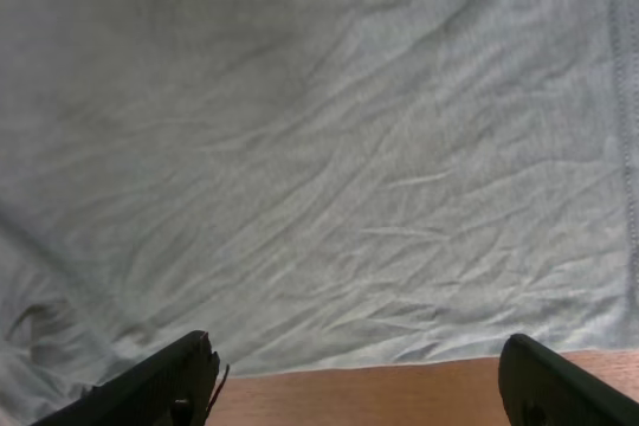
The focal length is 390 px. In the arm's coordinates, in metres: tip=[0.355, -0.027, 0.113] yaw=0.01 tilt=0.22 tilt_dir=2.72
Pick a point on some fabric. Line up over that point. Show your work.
Fabric: pixel (372, 182)
Going straight down, the gripper lands at: (402, 203)
Gap right in the image ≈ -0.017 m
Gap up in the image ≈ 0.011 m
Image right, in the arm's axes = (cos(yaw), sin(yaw)) = (cos(0.01), sin(0.01)) = (1.000, 0.010)
Image up, in the arm's axes = (-sin(yaw), cos(yaw)) = (-0.010, 1.000)
Move = gap right · image right + gap up · image up = -0.017 · (1.000, 0.010) + 0.011 · (-0.010, 1.000) = (-0.017, 0.011) m
Target = tip + move = (0.355, -0.027) + (-0.017, 0.011) = (0.338, -0.016) m
Distance to move = √((-0.017)² + 0.011²) = 0.02025 m
Already lined up (within 0.02 m)? 0.02025 ≥ 0.02, so no
